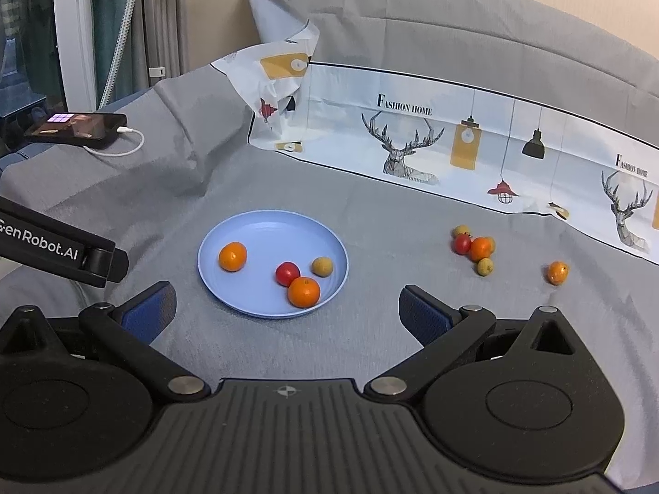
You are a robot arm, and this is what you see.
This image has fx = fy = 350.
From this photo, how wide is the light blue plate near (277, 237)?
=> 7.6 in
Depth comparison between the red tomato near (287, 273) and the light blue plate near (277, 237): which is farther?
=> the light blue plate
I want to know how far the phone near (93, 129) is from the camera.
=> 15.8 in
